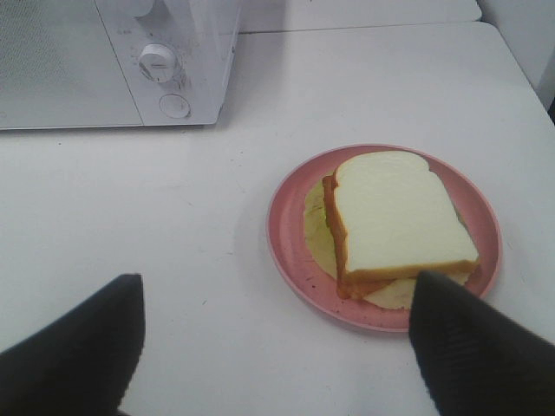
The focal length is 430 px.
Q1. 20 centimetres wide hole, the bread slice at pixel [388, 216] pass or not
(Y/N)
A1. Y

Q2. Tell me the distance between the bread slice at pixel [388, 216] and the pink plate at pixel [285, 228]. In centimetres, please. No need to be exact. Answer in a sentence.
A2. The Euclidean distance from the bread slice at pixel [388, 216] to the pink plate at pixel [285, 228] measures 10 centimetres.

